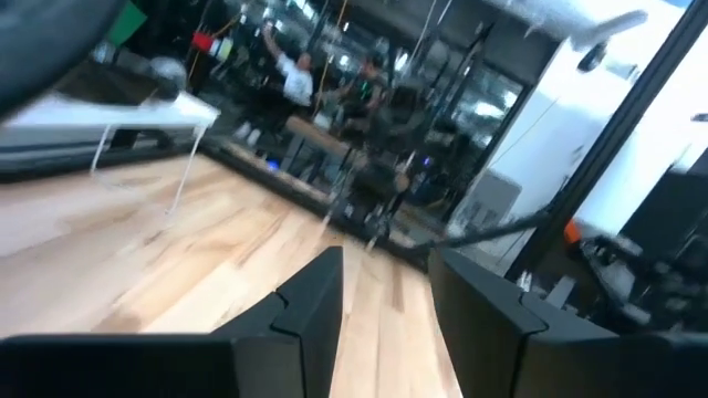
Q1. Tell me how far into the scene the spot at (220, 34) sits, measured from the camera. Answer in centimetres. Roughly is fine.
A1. 421 cm

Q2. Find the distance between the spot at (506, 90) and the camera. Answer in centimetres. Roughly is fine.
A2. 443 cm

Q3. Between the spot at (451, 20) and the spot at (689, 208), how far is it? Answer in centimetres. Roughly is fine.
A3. 316 cm

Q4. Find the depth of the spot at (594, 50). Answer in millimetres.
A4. 3926 mm

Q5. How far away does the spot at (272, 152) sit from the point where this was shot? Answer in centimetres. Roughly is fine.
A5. 269 cm

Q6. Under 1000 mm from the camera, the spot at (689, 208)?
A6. nope

